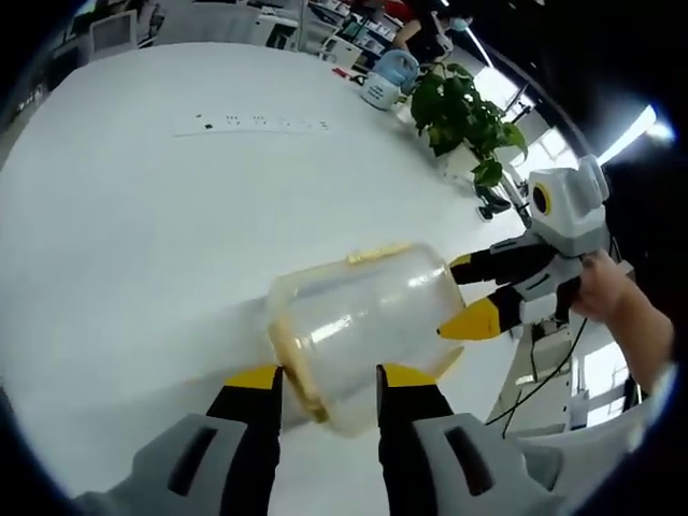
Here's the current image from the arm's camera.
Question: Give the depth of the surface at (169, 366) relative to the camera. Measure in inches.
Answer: 4.8 inches

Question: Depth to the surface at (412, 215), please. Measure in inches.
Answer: 14.4 inches

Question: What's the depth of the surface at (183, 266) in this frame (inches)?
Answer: 6.3 inches

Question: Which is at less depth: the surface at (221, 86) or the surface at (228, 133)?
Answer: The surface at (228, 133)

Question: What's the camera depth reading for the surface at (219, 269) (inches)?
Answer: 7.0 inches

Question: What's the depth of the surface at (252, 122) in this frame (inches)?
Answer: 11.0 inches

